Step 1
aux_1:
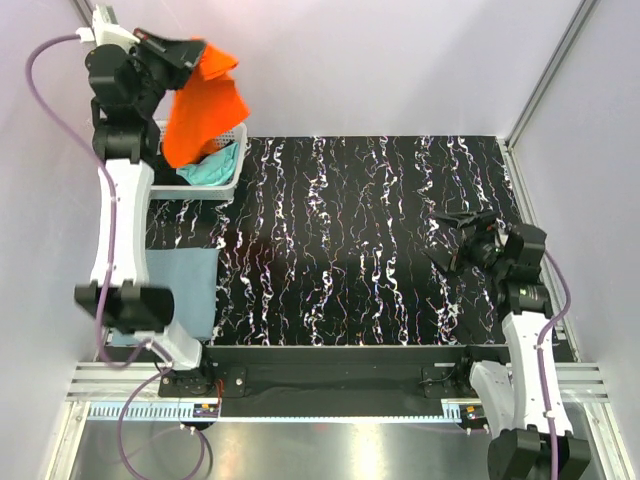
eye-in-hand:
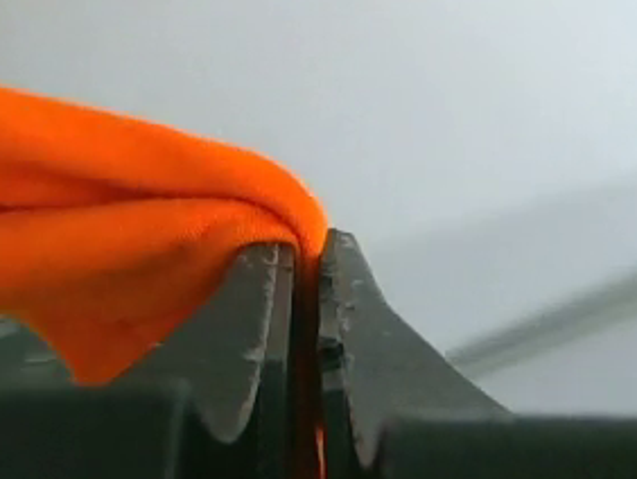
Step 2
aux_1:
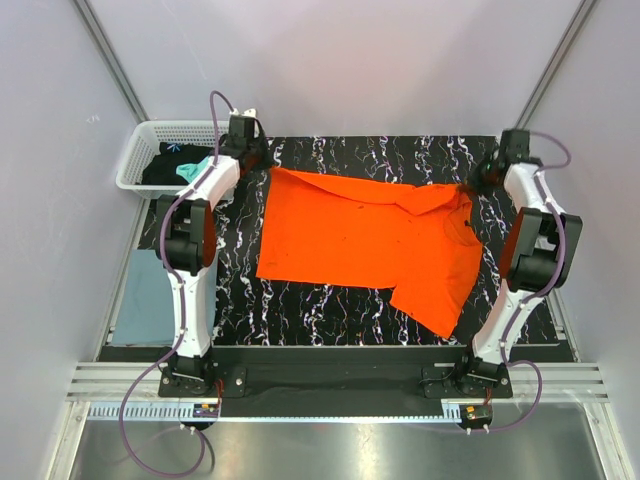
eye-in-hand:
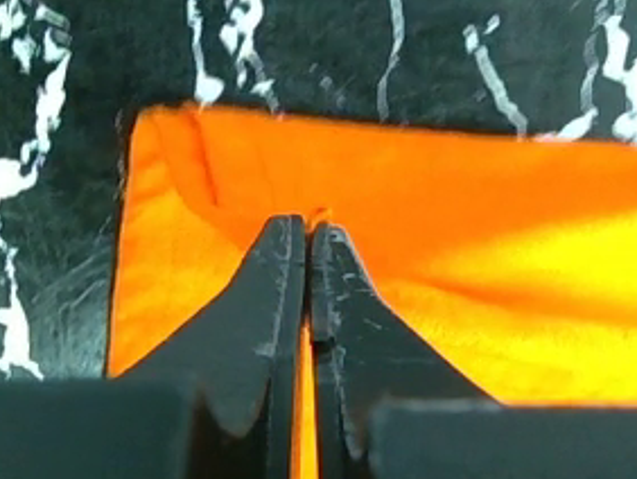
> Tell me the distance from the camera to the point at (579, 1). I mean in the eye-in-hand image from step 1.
56.1 centimeters.
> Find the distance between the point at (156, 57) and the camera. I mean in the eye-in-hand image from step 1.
53.1 centimeters.
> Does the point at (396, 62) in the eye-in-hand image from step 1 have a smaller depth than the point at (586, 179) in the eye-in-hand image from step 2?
Nope.
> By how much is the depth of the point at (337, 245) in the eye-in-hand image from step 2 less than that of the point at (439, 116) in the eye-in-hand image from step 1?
52.0 centimeters.
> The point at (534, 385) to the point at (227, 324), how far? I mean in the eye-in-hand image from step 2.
19.9 centimeters.
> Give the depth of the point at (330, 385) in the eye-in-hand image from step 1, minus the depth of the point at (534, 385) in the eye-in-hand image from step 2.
-19.4 centimeters.
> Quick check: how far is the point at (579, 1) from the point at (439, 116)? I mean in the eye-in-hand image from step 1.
13.8 centimeters.
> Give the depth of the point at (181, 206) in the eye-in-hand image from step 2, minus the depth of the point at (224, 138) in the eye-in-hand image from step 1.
-39.2 centimeters.
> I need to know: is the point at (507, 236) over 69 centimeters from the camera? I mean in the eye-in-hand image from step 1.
Yep.
